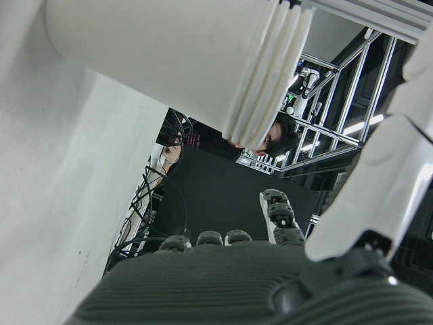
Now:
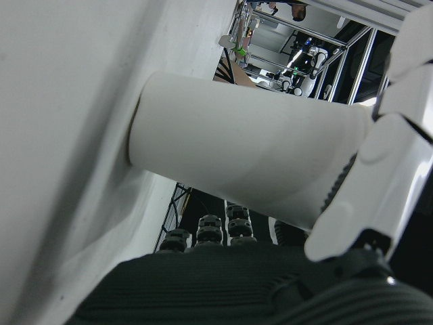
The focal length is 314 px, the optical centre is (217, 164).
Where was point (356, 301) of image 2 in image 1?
on the gripper
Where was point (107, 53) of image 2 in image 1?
out of view
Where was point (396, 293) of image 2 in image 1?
on the gripper
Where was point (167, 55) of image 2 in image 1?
out of view
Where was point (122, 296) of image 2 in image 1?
on the gripper
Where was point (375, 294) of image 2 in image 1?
on the gripper
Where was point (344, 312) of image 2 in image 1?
on the gripper
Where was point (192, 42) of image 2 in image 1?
out of view
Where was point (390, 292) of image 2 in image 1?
on the gripper
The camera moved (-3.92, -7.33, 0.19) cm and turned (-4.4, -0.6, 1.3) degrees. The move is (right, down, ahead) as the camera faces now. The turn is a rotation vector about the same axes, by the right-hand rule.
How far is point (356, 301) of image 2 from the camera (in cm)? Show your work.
Match in image 1: it moves with the camera, so can't triangulate
Depth by eye ≈ 6.7 cm
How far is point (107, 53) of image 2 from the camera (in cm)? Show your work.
Match in image 1: out of view, so can't triangulate
Depth by eye ≈ 10.4 cm
